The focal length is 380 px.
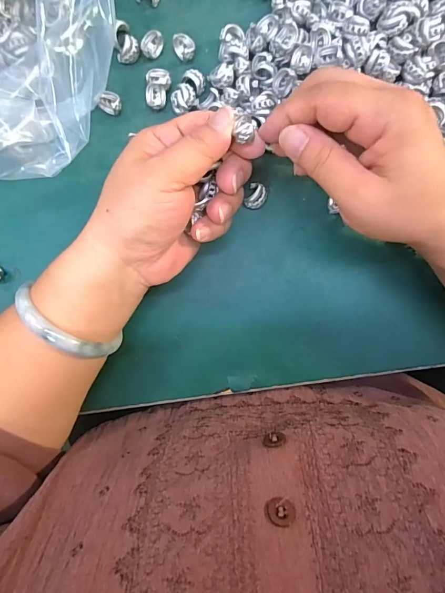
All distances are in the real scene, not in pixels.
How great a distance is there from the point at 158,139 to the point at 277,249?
11.4 cm

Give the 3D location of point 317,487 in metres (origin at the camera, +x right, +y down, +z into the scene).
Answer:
(0.047, 0.095, 0.189)

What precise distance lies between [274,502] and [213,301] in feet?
0.454

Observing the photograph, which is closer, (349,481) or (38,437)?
(349,481)

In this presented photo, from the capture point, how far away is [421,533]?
0.163 metres

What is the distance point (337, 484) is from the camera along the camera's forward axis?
18.8 cm

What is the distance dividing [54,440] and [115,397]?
0.156ft

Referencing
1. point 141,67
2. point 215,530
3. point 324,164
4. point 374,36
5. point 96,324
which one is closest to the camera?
point 215,530

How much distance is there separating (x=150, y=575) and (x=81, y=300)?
13.6 centimetres

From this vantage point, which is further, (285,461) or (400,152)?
(285,461)

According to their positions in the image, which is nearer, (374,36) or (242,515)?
(242,515)

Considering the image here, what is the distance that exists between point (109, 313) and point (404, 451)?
0.175 metres

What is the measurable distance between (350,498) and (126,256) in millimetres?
166

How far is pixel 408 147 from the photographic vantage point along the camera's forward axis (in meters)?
0.174

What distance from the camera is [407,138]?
0.174 meters

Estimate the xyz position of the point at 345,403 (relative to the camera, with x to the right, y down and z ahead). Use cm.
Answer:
(8.5, 7.4, 26.4)

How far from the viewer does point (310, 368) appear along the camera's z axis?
275 mm

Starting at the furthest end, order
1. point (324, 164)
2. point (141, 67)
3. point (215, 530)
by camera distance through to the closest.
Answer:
point (141, 67), point (324, 164), point (215, 530)

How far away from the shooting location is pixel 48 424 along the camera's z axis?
0.234 m

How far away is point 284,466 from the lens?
0.643ft

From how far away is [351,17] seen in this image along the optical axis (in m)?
0.257

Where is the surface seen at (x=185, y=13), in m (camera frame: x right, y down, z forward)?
(-0.027, -0.209, 0.282)

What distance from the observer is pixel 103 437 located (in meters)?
0.268
